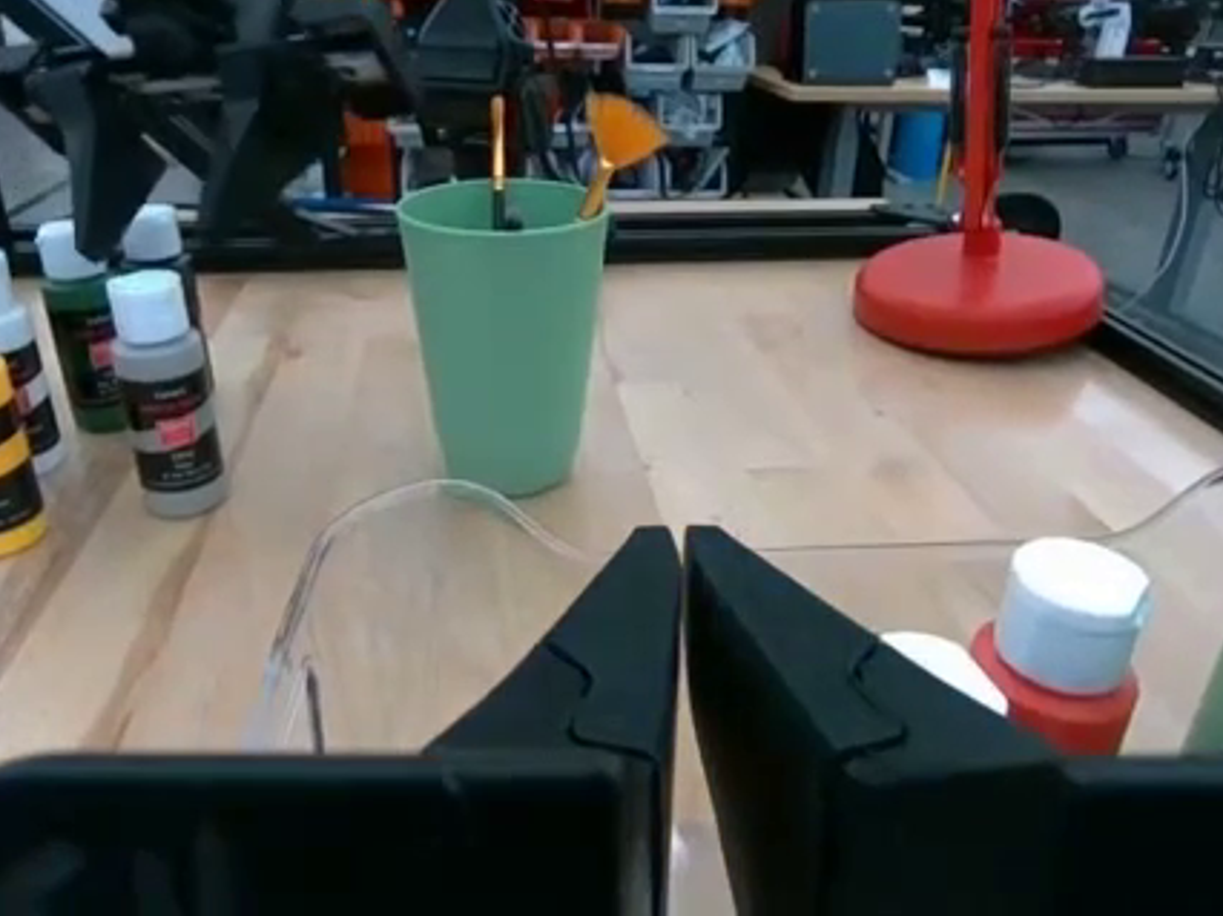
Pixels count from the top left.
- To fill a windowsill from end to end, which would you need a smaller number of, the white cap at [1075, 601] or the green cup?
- The green cup
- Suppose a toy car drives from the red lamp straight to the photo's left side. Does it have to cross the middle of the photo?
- Yes
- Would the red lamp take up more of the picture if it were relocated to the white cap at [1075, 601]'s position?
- Yes
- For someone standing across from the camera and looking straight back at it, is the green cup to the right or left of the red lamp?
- Right
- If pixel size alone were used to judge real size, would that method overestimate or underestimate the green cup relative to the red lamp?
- Overestimate
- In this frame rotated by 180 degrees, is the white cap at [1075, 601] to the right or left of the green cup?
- Left
